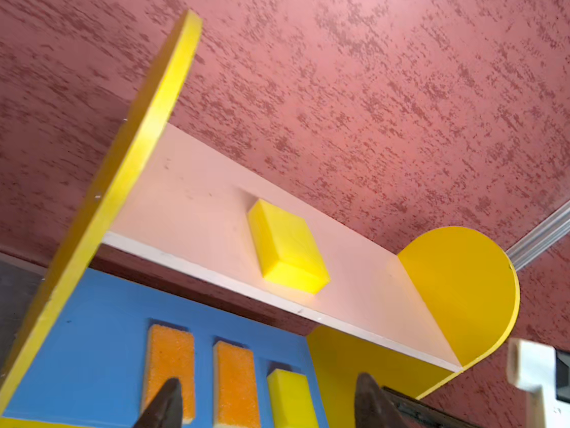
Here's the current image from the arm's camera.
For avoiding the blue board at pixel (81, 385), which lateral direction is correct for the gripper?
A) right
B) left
A
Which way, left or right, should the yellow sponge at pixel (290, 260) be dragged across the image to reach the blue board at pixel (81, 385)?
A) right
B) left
B
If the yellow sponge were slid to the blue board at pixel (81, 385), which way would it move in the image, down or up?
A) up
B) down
B
